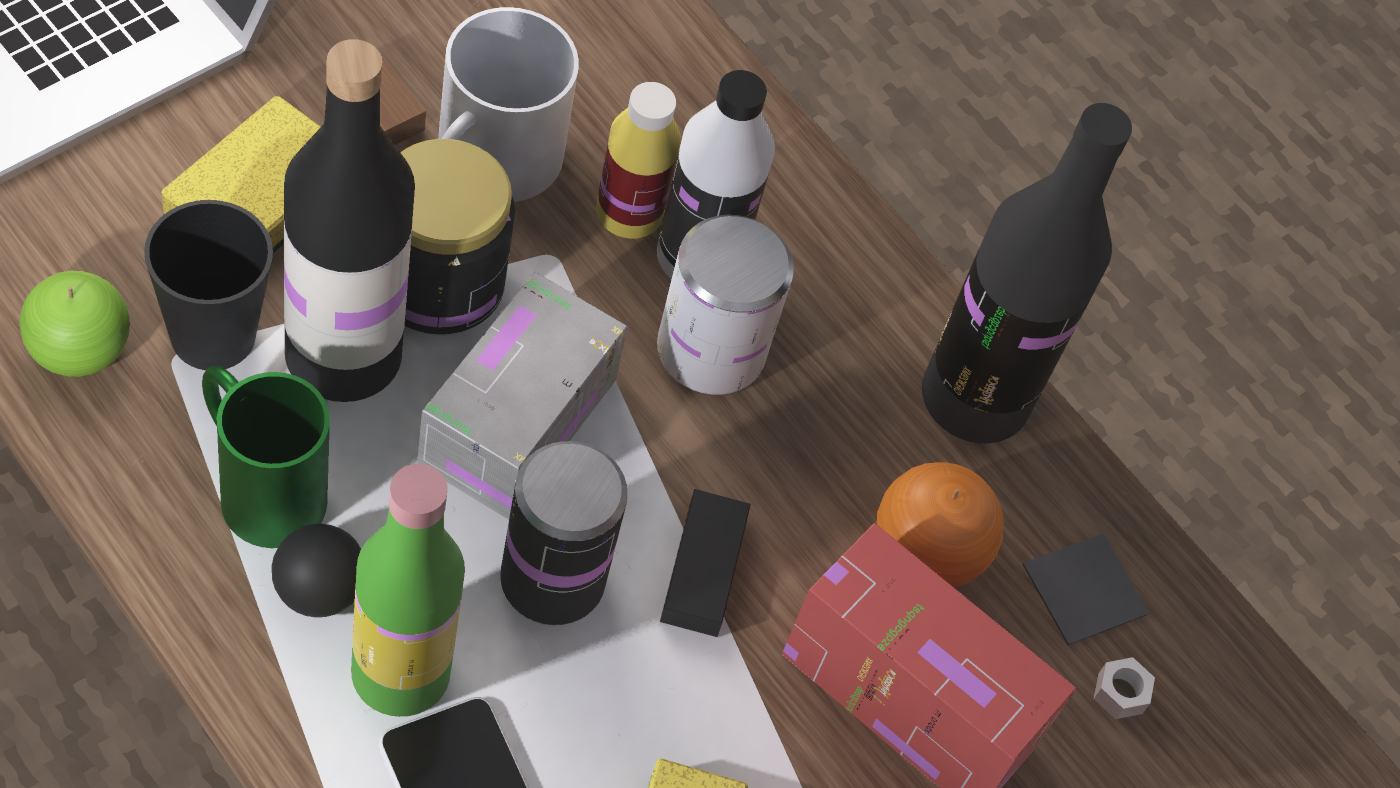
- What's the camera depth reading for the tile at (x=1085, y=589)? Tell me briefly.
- 1.54 m or so.
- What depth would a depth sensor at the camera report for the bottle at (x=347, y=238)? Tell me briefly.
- Close to 1.37 m.
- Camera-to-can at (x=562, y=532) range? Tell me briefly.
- 1.37 m, roughly.
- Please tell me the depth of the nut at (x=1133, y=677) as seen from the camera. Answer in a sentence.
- The nut at (x=1133, y=677) sits about 1.50 m away.
